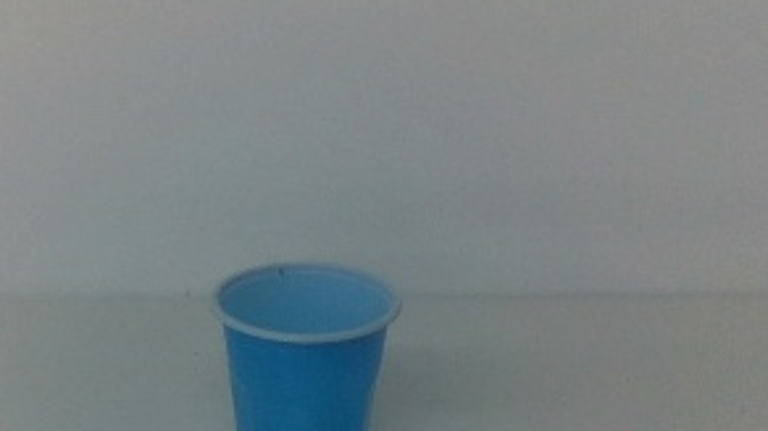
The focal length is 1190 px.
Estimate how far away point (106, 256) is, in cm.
64.0
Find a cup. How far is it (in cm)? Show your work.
Pixel: (306, 379)
Edges: (232, 381), (377, 381)
Apparent size = 377 − 232 = 145 px
Actual size ≈ 5.4 cm
Distance = focal length × actual size ÷ apparent size = 1190 × 5.4 ÷ 145 = 44.3 cm
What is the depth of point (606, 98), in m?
0.601
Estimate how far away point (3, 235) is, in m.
0.635
